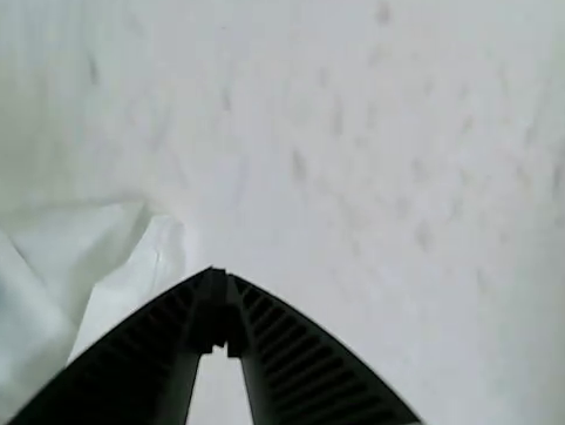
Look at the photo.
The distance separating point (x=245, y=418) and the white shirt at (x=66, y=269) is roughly 10.4 cm.
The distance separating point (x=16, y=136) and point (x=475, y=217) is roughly 21.1 cm.
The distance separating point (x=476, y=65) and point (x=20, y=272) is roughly 21.9 cm.
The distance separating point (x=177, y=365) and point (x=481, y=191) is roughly 18.8 cm.
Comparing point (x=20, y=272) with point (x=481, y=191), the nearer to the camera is point (x=20, y=272).
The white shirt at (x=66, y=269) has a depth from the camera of 22.8 cm.
